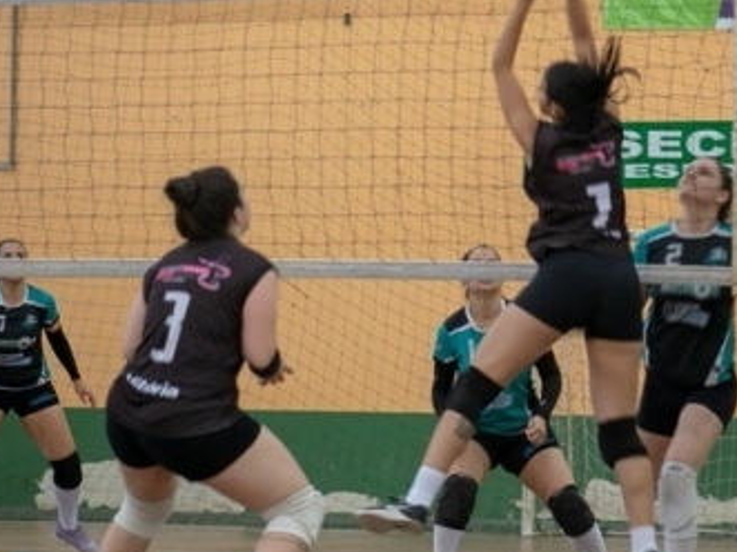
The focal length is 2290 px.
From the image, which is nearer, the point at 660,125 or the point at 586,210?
the point at 586,210

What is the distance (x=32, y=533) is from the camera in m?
19.5

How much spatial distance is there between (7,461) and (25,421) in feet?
17.0

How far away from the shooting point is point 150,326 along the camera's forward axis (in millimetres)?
8716

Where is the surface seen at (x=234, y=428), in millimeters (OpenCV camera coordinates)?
(-496, 567, 8573)

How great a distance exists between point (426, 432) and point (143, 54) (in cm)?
422

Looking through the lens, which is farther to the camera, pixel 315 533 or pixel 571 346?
pixel 571 346

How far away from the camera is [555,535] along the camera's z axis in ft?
64.1

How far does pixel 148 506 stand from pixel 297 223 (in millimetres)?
10913

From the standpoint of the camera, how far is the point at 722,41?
62.0ft

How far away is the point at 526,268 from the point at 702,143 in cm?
937

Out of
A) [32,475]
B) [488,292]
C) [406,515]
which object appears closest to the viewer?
[406,515]

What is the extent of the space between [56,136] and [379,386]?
3634 mm

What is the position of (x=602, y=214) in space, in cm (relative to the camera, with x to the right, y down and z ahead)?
(95, -25, 924)

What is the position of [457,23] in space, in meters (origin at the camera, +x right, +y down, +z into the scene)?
(0.75, -2.13, 19.24)

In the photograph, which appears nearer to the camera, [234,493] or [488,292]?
[234,493]

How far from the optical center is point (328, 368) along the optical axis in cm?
2016

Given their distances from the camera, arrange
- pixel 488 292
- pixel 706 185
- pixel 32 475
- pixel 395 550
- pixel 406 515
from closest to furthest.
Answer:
pixel 406 515, pixel 706 185, pixel 488 292, pixel 395 550, pixel 32 475

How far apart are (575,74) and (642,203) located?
10.2m

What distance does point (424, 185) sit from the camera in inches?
755

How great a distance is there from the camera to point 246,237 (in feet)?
64.5

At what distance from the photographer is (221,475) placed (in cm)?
867

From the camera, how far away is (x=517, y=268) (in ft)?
32.7
